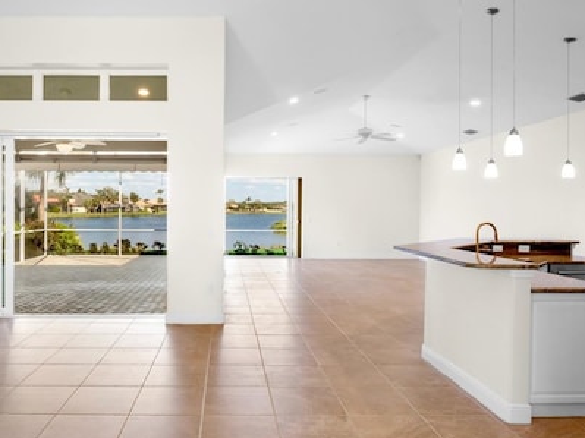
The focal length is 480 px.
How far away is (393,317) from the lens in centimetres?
604

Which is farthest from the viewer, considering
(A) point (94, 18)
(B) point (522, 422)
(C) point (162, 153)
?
(C) point (162, 153)

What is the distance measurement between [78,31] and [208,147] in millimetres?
1905

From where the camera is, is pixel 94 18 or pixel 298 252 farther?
pixel 298 252

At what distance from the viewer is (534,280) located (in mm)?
3405

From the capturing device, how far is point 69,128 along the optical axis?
5.12 m

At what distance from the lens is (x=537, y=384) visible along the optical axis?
10.3 feet

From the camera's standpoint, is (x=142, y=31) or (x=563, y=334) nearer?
(x=563, y=334)

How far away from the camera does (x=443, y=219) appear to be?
1232 centimetres

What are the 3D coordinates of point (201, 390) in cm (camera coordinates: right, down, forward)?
(-65, 121, 336)

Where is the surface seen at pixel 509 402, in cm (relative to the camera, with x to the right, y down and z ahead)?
(129, 111, 312)

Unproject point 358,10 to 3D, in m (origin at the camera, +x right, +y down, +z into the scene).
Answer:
(0.71, -2.32, 5.51)

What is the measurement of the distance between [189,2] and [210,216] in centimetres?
224

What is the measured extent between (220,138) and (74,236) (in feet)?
31.7

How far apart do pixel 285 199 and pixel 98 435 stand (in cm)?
1118

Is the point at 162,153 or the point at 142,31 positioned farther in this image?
the point at 162,153

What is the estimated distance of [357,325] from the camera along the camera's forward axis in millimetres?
5511

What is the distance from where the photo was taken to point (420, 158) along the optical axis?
13.6 m

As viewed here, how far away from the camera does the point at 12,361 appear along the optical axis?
379 centimetres

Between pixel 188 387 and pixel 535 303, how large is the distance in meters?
2.33

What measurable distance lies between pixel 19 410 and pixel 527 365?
314 cm

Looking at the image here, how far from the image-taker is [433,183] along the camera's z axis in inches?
507

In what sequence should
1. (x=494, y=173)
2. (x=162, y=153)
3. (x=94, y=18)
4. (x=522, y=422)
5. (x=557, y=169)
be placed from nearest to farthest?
(x=522, y=422) → (x=94, y=18) → (x=494, y=173) → (x=557, y=169) → (x=162, y=153)
